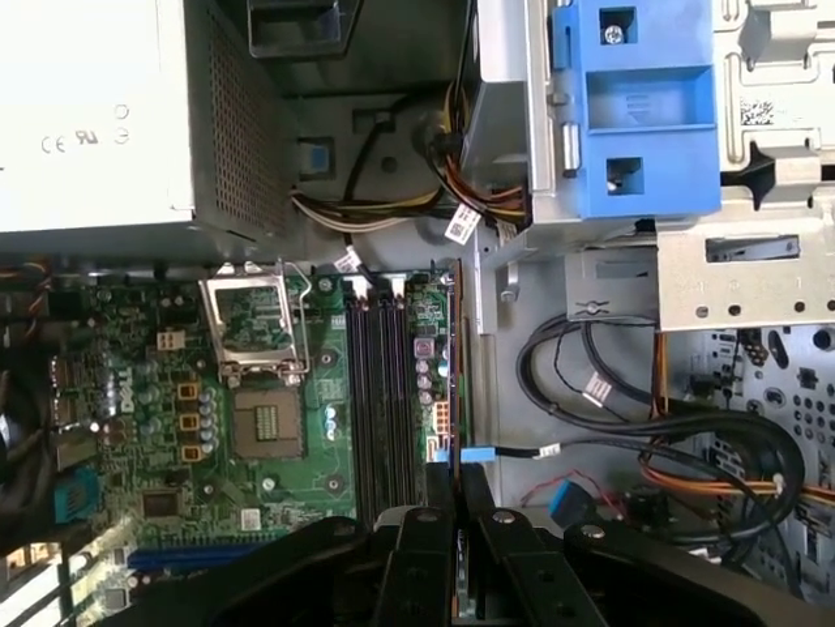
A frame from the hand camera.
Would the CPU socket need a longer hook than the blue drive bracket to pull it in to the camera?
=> yes
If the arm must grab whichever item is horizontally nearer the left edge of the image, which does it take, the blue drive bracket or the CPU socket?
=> the CPU socket
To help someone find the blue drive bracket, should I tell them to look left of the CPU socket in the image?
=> no
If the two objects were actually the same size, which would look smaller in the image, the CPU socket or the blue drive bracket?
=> the CPU socket
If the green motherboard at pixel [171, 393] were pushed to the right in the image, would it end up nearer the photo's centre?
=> yes
